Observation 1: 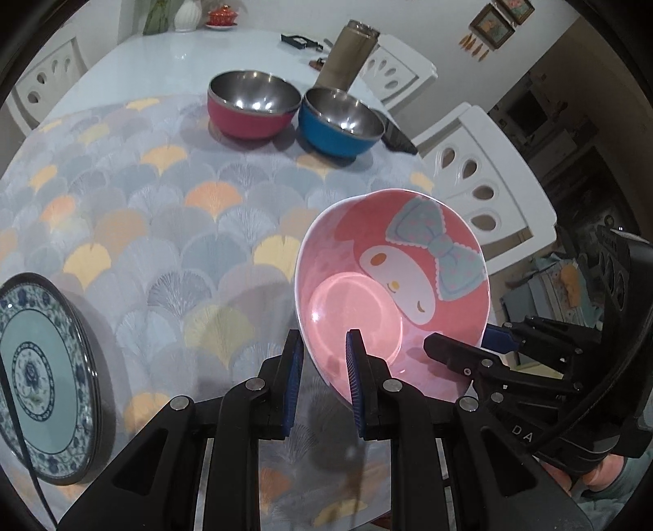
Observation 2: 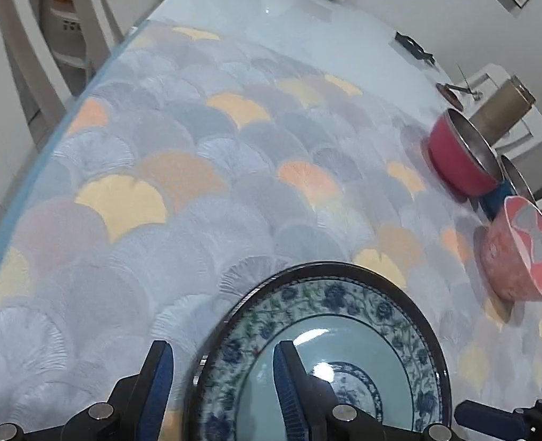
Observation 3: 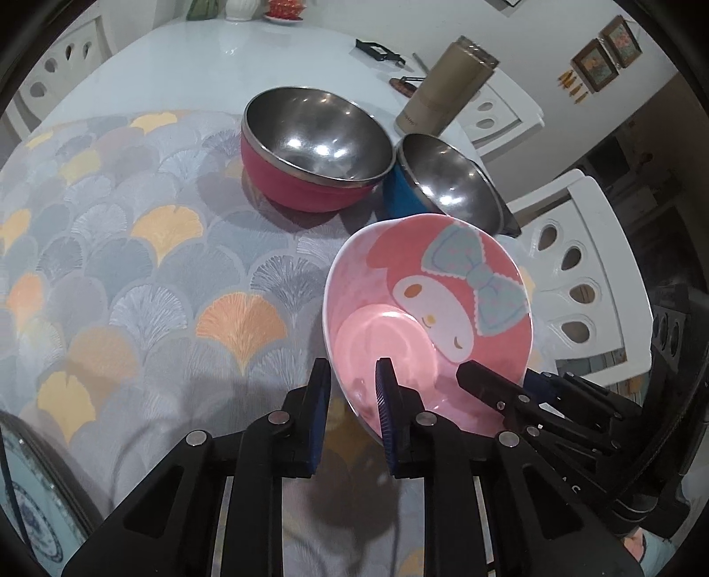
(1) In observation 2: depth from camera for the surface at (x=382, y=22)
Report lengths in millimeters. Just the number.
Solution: 890
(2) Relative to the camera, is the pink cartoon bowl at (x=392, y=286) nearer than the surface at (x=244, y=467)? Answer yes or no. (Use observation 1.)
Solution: no
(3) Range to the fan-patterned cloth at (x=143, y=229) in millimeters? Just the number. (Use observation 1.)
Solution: 184
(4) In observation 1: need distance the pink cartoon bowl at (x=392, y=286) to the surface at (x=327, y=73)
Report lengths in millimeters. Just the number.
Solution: 424
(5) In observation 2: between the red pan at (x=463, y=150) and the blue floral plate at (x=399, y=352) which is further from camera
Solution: red pan
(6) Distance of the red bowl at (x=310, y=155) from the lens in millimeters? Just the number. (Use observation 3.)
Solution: 217
